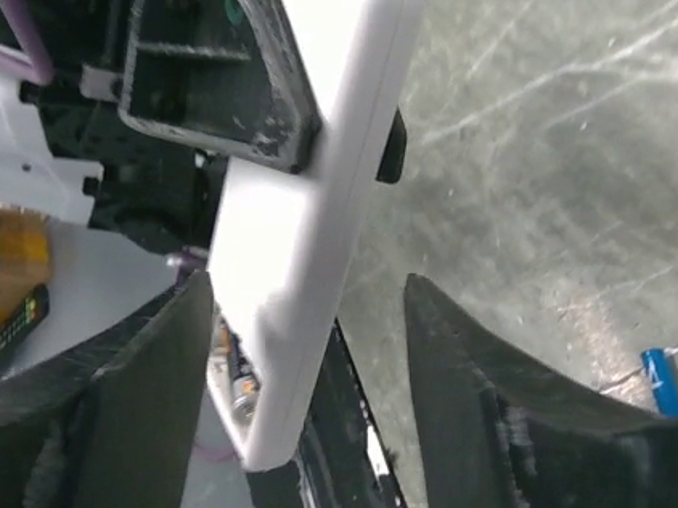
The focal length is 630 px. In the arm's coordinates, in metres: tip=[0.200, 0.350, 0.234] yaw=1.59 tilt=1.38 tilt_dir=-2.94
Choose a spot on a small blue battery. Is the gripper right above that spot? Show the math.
Small blue battery: pixel (667, 380)
Going straight down, the gripper lands at: (305, 288)
Offset right in the image ≈ 0.012 m
Offset up in the image ≈ 0.004 m
Image right, in the arm's axes = (cos(yaw), sin(yaw)) = (cos(1.59), sin(1.59)) = (-0.019, 1.000)
Image up, in the arm's axes = (-sin(yaw), cos(yaw)) = (-1.000, -0.019)
Move = offset right × image right + offset up × image up = 0.012 × (-0.019, 1.000) + 0.004 × (-1.000, -0.019) = (-0.004, 0.012) m
Goal = tip + move = (0.200, 0.350) + (-0.004, 0.012) = (0.196, 0.362) m
Length of the move = √((-0.004)² + 0.012²) = 0.013 m
Lined up (within 0.02 m)? 0.013 < 0.02, so yes
